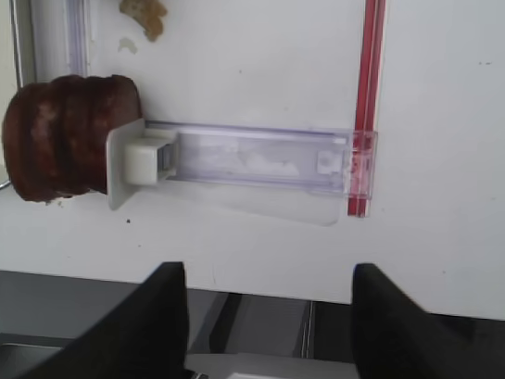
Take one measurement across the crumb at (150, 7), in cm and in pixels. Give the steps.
Physical size: about 1.6 cm
Edge pixels: (137, 21), (158, 0)
Size in the image = sqrt((158 - 137)^2 + (21 - 0)^2) = 30 px
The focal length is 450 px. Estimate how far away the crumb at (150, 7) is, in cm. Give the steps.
Distance from the camera = focal length * physical size / size in the image = 450 * 1.6 / 30 = 24.0 cm
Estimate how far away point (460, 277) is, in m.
0.265
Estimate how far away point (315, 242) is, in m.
0.269
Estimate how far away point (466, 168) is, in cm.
24.9
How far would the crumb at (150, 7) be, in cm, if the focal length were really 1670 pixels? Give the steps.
Distance from the camera = focal length * physical size / size in the image = 1670 * 1.6 / 30 = 89.1 cm
